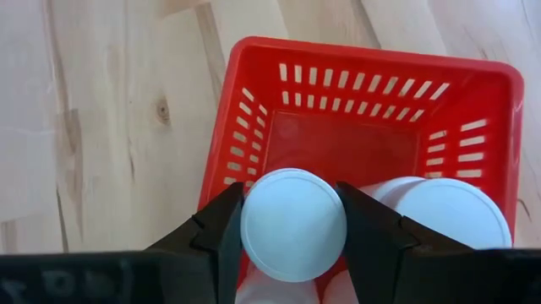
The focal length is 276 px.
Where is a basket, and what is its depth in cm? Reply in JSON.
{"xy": [252, 110], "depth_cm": 13.9}
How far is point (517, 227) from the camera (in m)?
0.143
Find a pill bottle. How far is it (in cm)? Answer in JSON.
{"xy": [294, 224], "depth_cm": 8.7}
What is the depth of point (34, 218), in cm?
18.2
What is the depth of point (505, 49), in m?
0.156
